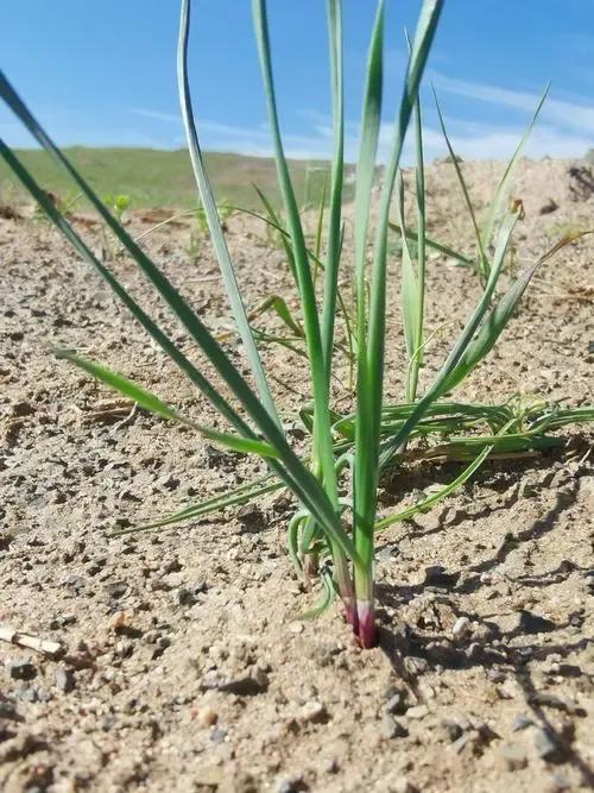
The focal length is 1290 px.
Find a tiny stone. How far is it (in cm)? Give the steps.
Location: (246, 685)
Opposite edges: (219, 690), (267, 681)
Apparent size = sqrt((267 - 219)^2 + (690 - 681)^2) = 49 px
Actual size: about 1.6 cm
Depth = focal length * actual size / apparent size = 1290 * 1.6 / 49 = 42.1 cm
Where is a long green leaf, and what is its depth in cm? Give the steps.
Location: (408, 288)
Opposite edges: (400, 171), (412, 400)
Apparent size = sqrt((412 - 400)^2 + (400 - 171)^2) = 229 px
Actual size: about 10.1 cm
Depth = focal length * actual size / apparent size = 1290 * 10.1 / 229 = 56.9 cm
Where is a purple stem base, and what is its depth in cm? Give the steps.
Location: (366, 624)
Opposite edges: (364, 600), (368, 648)
Apparent size = sqrt((368 - 364)^2 + (648 - 600)^2) = 48 px
Actual size: about 1.6 cm
Depth = focal length * actual size / apparent size = 1290 * 1.6 / 48 = 43.0 cm
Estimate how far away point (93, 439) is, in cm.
64.2
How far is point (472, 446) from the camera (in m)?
0.556
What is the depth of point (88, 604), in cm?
47.6
